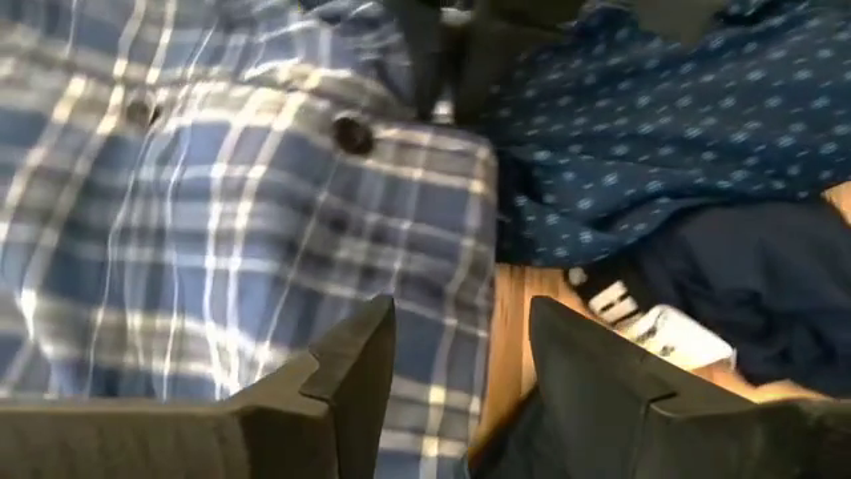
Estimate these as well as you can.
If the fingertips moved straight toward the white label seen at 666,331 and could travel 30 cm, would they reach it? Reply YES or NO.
YES
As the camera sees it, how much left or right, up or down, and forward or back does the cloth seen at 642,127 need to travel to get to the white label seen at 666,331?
0.2 cm right, 9.4 cm down and 1.8 cm back
